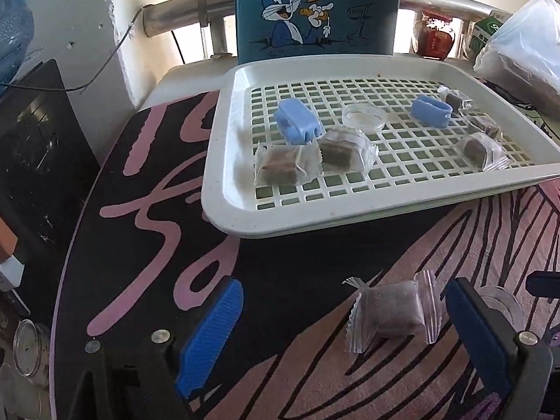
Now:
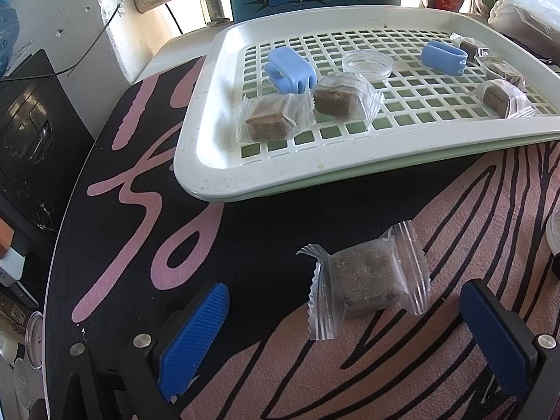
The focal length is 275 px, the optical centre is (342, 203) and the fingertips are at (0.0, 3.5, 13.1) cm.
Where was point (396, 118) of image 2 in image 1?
[388, 169]
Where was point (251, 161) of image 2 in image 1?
[266, 203]
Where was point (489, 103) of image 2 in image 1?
[468, 155]
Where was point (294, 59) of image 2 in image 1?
[301, 110]
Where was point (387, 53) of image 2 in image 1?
[380, 105]
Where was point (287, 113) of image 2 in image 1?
[299, 163]
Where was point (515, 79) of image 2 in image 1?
[493, 130]
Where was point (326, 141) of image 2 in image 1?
[330, 188]
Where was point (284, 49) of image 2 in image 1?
[291, 98]
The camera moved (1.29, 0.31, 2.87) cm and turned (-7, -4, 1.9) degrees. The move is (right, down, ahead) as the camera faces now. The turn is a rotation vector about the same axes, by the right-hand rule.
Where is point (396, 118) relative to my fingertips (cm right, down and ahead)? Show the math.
Match in image 1: (388, 169)
Lens distortion: too large to triangulate
Estimated depth ≈ 16.7 cm
Right of the camera ≈ 3.4 cm
Down from the camera ≈ -5.4 cm
Offset = (right, down, depth) − fingertips = (3.4, -5.4, 16.7) − (0.0, 3.5, 13.1) = (3.4, -8.9, 3.6) cm
Between the fingers? no
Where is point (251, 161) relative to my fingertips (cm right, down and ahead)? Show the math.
Match in image 1: (266, 203)
Lens distortion: too large to triangulate
Estimated depth ≈ 14.6 cm
Right of the camera ≈ -5.1 cm
Down from the camera ≈ -2.3 cm
Offset = (right, down, depth) − fingertips = (-5.1, -2.3, 14.6) − (0.0, 3.5, 13.1) = (-5.1, -5.8, 1.5) cm
Between the fingers? no
